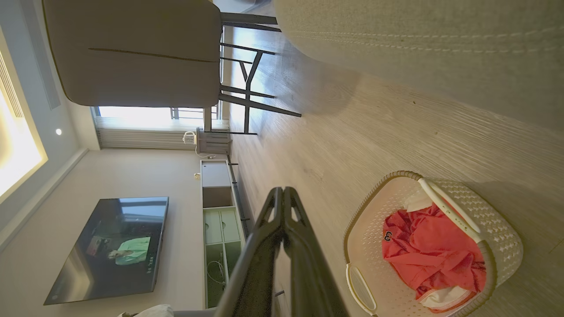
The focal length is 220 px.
depth of the spot at (159, 134)
(in metres) Tell me briefly.
Close to 3.19 m.
Looking at this photo, would you say the spot at (206, 187) is nearer to the camera than the spot at (135, 175)?
Yes.
For this image, determine the depth of the spot at (181, 155). (in metres) Answer in a sentence.
The spot at (181, 155) sits about 3.33 m away.
